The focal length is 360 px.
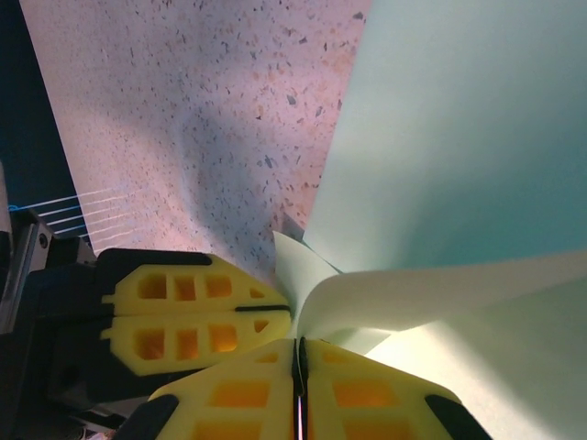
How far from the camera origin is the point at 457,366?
9.1 cm

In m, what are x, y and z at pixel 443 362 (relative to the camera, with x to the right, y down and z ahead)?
(0.039, 0.037, 0.094)

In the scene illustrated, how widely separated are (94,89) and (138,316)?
0.258 meters

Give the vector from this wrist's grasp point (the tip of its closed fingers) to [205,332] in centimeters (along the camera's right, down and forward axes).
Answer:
(-3.2, 0.2, 2.8)

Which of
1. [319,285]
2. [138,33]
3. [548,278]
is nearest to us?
[548,278]

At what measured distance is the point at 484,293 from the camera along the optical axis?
79mm

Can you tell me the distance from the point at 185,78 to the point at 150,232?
157 mm

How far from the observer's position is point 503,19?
6.4 cm

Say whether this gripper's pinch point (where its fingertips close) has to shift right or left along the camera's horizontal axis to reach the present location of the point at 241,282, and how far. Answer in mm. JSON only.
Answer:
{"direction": "left", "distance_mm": 22}

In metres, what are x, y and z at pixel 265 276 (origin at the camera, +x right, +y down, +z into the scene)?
(-0.013, 0.023, 0.160)

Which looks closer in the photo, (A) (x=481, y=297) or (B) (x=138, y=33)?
(A) (x=481, y=297)

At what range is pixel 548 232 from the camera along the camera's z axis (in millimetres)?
68

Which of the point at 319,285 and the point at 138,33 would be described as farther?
the point at 138,33

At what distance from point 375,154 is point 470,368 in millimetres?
59

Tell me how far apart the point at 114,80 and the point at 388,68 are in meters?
0.230

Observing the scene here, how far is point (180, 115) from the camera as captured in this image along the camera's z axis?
18.1cm

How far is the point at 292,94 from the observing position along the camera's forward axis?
0.112 meters

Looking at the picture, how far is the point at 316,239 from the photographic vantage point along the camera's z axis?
12.4 centimetres

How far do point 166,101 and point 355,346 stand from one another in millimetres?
155

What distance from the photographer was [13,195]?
56.7 cm

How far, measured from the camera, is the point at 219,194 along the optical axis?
171 mm

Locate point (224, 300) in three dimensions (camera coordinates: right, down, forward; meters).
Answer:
(-0.026, 0.028, 0.131)

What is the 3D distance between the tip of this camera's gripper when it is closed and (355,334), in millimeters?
27

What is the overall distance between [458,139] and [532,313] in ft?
0.129

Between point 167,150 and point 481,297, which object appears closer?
point 481,297

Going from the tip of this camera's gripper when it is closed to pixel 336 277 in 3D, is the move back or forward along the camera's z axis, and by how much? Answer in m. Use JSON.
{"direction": "forward", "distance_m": 0.021}

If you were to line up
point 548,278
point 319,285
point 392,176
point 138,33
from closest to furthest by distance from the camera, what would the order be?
point 548,278
point 392,176
point 319,285
point 138,33
